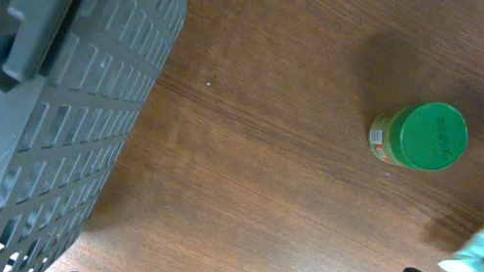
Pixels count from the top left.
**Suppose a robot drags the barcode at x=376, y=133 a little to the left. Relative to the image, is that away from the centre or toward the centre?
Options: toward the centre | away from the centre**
toward the centre

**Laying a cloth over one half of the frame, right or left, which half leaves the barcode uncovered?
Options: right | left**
left

